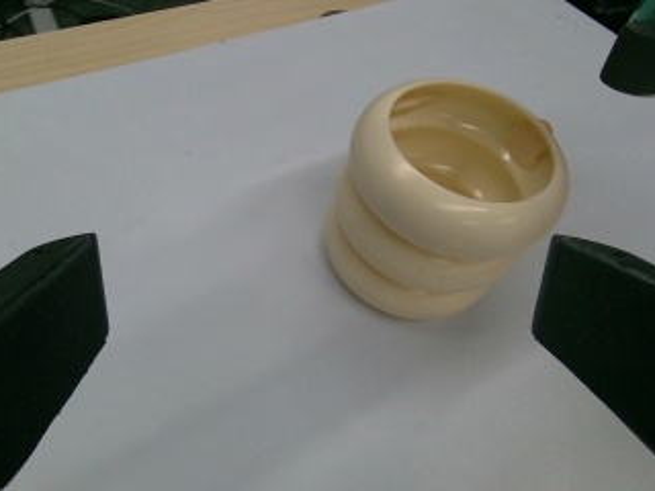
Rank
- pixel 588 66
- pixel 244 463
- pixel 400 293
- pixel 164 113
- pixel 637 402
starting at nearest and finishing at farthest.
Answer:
1. pixel 637 402
2. pixel 244 463
3. pixel 400 293
4. pixel 164 113
5. pixel 588 66

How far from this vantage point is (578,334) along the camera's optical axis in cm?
8.9

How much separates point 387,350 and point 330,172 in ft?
0.432

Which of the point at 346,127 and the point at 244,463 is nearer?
the point at 244,463

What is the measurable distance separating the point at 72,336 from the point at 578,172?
0.383 meters

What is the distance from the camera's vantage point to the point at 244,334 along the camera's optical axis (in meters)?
0.240

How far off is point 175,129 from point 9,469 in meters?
0.284

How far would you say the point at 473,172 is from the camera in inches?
10.44

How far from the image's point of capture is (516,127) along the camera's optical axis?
23.3 cm

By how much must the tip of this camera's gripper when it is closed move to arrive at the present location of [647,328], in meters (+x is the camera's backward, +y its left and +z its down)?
(0.036, -0.051, 0.011)

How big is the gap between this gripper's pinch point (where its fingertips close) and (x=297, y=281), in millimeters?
155

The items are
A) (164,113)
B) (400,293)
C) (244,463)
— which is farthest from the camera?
(164,113)

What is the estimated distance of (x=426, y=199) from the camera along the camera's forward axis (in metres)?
0.188

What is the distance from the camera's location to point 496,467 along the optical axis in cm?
22.8

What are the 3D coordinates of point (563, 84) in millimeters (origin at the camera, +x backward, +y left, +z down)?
(-428, -218, -149)

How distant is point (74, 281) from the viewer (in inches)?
2.94

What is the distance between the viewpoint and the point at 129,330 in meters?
0.229

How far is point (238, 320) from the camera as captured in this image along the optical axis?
0.244 metres

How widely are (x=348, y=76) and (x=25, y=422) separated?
365 millimetres

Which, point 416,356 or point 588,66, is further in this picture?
point 588,66

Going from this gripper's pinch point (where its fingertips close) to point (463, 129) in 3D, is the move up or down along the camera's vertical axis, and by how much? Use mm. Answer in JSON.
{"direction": "up", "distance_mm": 66}

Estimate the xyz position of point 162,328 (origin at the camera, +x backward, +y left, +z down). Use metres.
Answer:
(-0.233, 0.089, 0.045)

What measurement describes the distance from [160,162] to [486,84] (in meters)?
0.291

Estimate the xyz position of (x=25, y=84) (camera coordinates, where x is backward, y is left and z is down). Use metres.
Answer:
(-0.341, 0.246, -0.131)

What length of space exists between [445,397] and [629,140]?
0.302 metres

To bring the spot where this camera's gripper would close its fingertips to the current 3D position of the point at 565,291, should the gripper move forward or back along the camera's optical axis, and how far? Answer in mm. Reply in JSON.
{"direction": "back", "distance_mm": 21}

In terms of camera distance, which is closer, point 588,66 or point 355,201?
point 355,201
